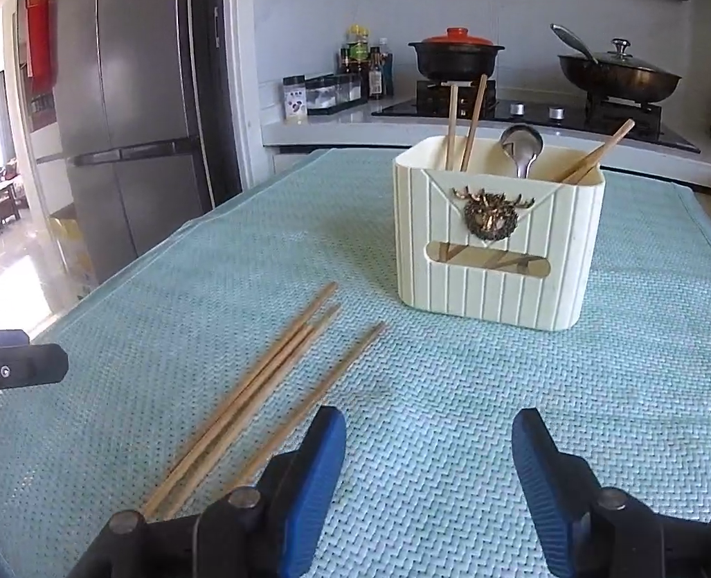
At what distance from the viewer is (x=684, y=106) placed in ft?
3.039

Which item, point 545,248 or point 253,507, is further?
point 545,248

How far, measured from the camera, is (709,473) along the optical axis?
0.568 feet

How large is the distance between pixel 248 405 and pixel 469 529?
0.163m

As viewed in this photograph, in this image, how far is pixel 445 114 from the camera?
902 mm

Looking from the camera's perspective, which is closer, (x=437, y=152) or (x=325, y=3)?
(x=437, y=152)

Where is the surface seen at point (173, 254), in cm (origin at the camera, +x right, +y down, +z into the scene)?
(-23.8, -4.5, 51.7)

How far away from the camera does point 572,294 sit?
11.59 inches

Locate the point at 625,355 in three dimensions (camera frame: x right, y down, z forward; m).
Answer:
(0.206, 0.051, 0.278)

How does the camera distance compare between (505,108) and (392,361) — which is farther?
(505,108)

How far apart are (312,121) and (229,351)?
0.749m

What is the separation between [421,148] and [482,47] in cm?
74.1

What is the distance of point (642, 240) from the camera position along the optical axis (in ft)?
1.461

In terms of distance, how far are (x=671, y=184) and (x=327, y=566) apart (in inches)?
31.64

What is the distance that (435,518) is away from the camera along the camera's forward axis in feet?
0.644

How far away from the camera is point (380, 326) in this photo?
0.343 metres

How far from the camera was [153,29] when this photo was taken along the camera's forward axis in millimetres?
880
